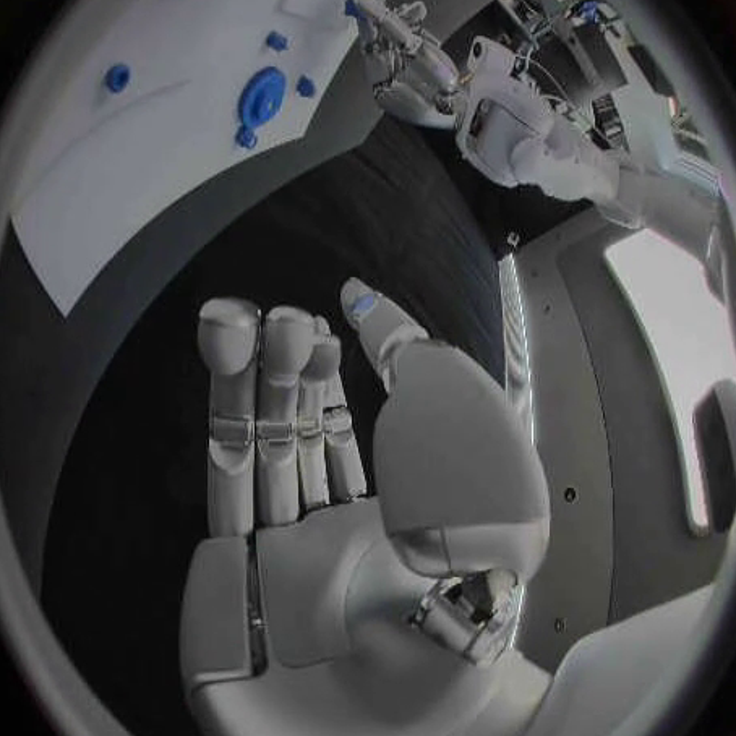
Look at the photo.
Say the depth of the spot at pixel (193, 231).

I'd say 22.1 cm.

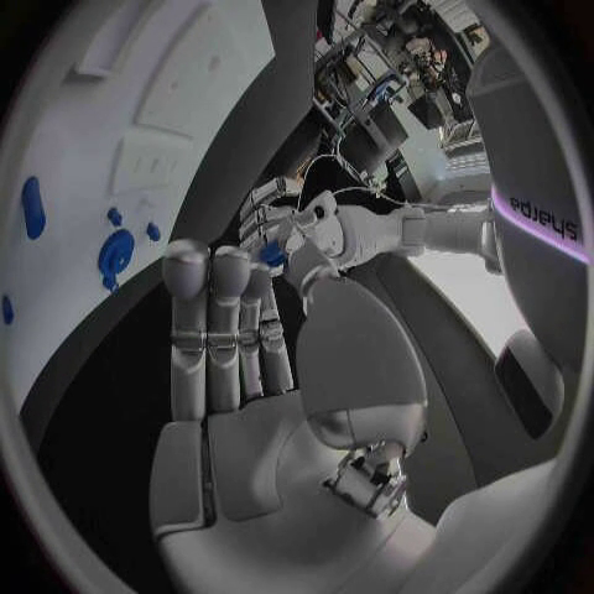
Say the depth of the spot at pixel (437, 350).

I'd say 121.1 cm.

